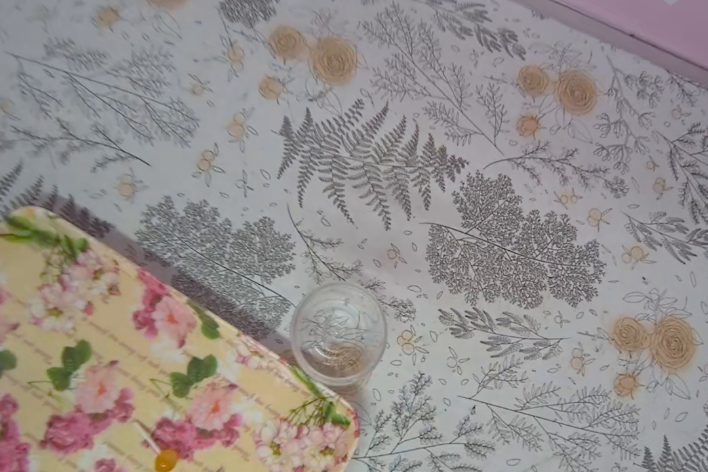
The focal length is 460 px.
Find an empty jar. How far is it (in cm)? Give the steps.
Position in the image: (338, 333)
Endpoints: (312, 379), (364, 288)
Apparent span = √((364 - 312)² + (379 - 288)²) = 105 px
Actual span ≈ 7.9 cm
Distance from the camera = focal length · actual span / apparent span = 460 · 7.9 / 105 = 34.6 cm
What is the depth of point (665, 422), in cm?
38.9
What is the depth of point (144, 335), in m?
0.344
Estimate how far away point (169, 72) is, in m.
0.373
